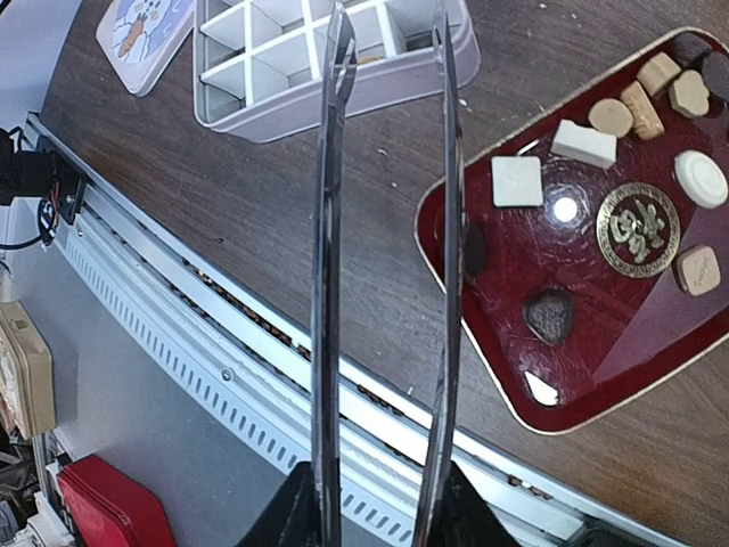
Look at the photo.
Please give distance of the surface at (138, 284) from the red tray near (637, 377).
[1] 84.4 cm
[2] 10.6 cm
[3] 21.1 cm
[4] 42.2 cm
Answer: [4]
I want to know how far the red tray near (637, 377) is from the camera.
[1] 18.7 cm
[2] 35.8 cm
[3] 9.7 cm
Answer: [1]
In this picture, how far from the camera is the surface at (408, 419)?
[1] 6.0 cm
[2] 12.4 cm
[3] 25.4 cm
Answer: [3]
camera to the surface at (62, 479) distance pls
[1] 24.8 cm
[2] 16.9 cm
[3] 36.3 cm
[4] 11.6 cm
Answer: [3]
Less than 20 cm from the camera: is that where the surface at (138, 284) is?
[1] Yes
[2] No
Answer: [2]
